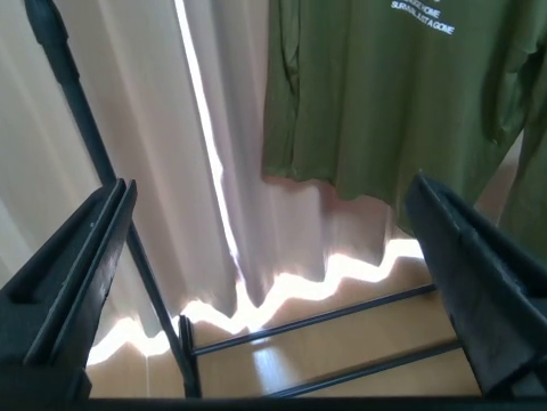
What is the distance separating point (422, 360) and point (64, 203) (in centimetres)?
86.9

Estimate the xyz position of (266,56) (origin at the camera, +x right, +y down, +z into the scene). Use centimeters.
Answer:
(-1.4, -25.9, 65.5)

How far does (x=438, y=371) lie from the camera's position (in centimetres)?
89.3

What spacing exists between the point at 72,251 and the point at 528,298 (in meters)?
0.134

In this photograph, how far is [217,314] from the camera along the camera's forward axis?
102.8 centimetres

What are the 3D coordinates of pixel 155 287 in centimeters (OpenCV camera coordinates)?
(-21.2, 14.5, 66.1)

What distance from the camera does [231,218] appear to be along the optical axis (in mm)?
833

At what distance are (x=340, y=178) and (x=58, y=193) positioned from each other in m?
0.536

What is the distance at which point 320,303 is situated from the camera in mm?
1044

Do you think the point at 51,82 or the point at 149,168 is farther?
the point at 149,168

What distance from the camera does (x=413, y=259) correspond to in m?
1.126

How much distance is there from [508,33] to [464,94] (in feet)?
0.259

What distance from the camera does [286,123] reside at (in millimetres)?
693

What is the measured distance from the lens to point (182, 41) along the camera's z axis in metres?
0.583

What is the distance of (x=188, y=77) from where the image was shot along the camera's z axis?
0.620 metres

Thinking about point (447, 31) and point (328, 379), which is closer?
point (447, 31)

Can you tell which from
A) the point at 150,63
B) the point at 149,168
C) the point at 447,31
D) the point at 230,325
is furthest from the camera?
the point at 230,325

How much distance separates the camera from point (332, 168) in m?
0.719

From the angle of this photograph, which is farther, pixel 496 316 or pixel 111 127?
pixel 111 127

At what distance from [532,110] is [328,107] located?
276mm

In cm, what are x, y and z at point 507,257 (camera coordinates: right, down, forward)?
(7.1, 1.6, 12.2)

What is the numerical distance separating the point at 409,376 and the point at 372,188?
0.483 m

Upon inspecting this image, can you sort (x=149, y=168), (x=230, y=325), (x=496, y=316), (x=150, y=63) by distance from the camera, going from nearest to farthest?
1. (x=496, y=316)
2. (x=150, y=63)
3. (x=149, y=168)
4. (x=230, y=325)
